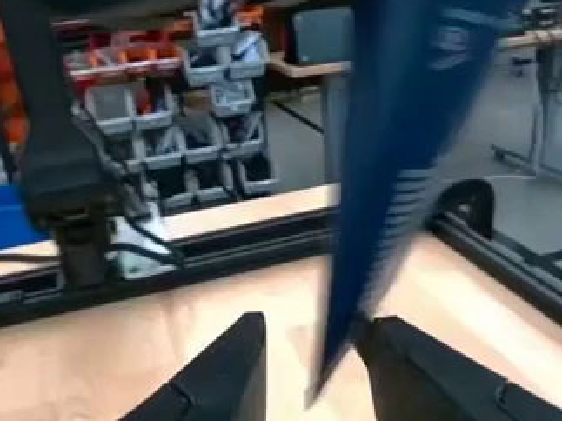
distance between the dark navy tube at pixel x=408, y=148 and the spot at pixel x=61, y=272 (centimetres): 52
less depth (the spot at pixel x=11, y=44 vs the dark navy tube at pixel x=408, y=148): dark navy tube at pixel x=408, y=148
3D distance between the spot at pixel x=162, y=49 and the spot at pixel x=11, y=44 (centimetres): 178
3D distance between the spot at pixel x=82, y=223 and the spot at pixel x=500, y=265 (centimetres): 39
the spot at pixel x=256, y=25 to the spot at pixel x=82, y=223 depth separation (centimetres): 162
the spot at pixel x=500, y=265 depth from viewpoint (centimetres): 52
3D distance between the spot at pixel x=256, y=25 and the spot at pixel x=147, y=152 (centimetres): 63
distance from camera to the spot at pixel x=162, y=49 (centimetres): 215
